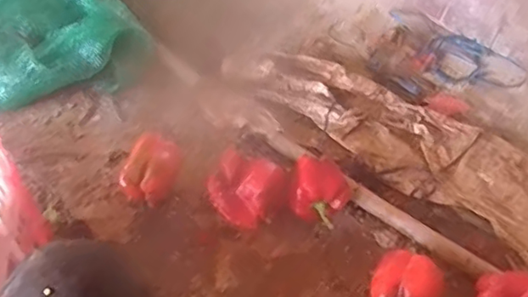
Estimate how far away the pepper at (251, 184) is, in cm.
91.6
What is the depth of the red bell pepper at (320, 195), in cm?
90.5
